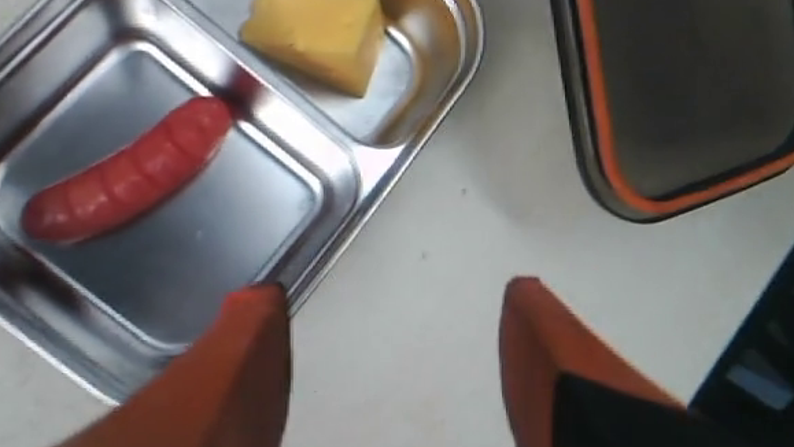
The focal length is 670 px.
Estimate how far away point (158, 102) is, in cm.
31.4
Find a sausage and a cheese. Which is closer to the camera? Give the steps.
Sausage: at (103, 196), depth ≈ 27.9 cm
Cheese: at (325, 32), depth ≈ 30.9 cm
Compare the depths: 27.9 < 30.9
Closer: sausage
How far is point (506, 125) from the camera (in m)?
0.36
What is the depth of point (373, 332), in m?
0.32
